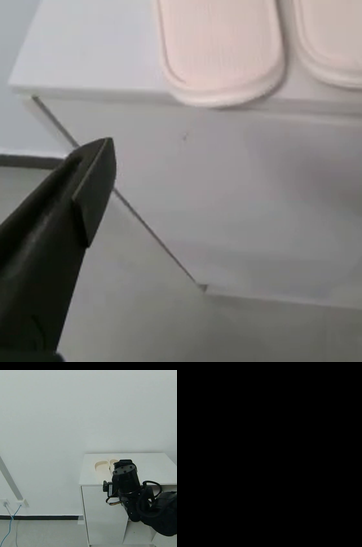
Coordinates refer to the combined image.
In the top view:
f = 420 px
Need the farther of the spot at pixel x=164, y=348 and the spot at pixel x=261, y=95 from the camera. The spot at pixel x=164, y=348 is further away.
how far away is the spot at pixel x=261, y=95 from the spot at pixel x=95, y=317 roughly 32.8 inches
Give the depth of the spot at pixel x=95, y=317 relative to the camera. Roughly 38.8 inches.
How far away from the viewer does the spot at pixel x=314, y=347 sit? Depth: 33.7 inches.
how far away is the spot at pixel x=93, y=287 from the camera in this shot Looks like 39.8 inches.
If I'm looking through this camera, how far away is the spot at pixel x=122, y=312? 38.4 inches.
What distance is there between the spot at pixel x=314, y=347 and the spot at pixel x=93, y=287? They're about 20.0 inches apart.
